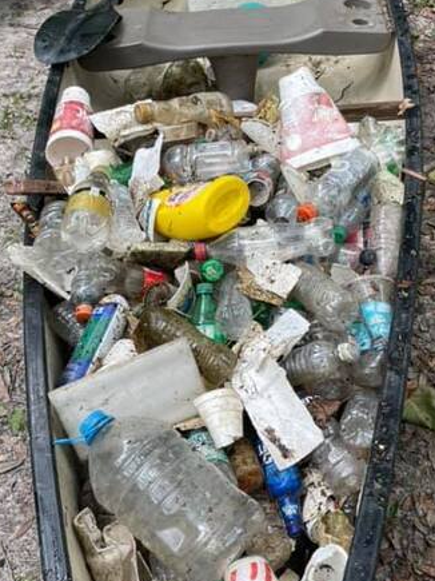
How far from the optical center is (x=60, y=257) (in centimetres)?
263

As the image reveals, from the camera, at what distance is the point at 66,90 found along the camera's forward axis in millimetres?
3410

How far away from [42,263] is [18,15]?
13.2 ft

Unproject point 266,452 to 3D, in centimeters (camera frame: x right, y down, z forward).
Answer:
(15, 49, 223)

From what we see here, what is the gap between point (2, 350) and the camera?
339 cm

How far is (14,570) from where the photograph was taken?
2.64 m

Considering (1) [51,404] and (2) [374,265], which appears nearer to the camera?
(1) [51,404]

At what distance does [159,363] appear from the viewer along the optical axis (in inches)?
89.8

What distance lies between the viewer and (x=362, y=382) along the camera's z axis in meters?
2.48

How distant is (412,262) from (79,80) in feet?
6.52

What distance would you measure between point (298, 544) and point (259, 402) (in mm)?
433

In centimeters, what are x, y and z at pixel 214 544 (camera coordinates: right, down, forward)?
(-1, 72, 209)

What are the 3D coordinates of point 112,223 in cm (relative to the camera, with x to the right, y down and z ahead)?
(-38, -24, 277)

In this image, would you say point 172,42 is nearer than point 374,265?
No

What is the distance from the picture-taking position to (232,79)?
3.72m

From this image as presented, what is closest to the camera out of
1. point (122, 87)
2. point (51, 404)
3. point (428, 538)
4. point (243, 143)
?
point (51, 404)

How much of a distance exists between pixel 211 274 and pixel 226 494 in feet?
2.52

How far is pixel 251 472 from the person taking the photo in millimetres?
2242

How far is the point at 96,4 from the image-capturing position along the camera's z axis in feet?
13.1

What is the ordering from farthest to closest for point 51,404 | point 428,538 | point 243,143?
point 243,143
point 428,538
point 51,404

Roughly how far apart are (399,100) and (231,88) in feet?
2.82

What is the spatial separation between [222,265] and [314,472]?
80cm

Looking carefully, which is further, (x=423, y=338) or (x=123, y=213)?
(x=423, y=338)
